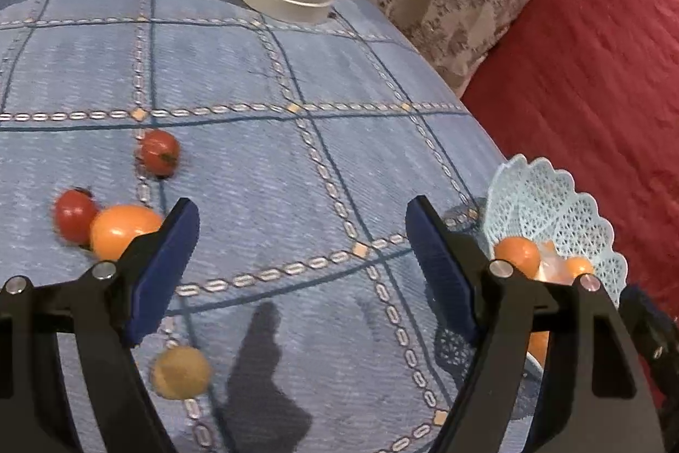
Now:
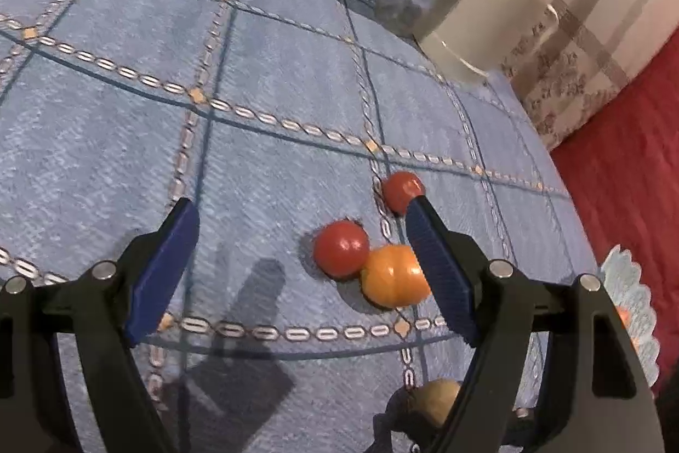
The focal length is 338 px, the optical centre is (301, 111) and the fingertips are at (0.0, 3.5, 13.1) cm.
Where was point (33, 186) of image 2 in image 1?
out of view
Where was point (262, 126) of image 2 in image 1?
[35, 124]
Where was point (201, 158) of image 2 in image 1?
out of view
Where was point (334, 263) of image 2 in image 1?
[64, 228]
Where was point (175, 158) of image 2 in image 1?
out of view
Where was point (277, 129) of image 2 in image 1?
[46, 123]
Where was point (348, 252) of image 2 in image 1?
[72, 217]
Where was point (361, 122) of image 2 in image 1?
[130, 94]
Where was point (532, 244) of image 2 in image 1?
[390, 177]
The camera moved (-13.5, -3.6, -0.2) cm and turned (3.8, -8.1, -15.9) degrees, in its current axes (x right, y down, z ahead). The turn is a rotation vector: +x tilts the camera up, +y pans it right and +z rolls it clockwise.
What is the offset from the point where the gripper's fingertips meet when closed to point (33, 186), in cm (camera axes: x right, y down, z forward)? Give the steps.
In image 1: out of view, so can't triangulate
Depth ≈ 12.0 cm
Right of the camera ≈ -12.8 cm
Down from the camera ≈ 3.6 cm
From the fingertips = (right, down, depth) - fingertips = (-12.8, 3.6, 12.0) - (0.0, 3.5, 13.1) = (-12.8, 0.1, -1.1) cm
Would closing now pinch that exact spot? no
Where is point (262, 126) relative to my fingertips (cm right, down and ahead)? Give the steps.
In image 1: (35, 124)
Lens distortion: too large to triangulate
Depth ≈ 21.1 cm
Right of the camera = (x - centre x) × depth / focal length = (262 - 301) × 21.1 / 338 = -2.4 cm
Down from the camera = (y - centre y) × depth / focal length = (126 - 111) × 21.1 / 338 = 0.9 cm
From the fingertips = (right, down, depth) - fingertips = (-2.4, 0.9, 21.1) - (0.0, 3.5, 13.1) = (-2.4, -2.6, 8.0) cm
Would closing now pinch that exact spot? no
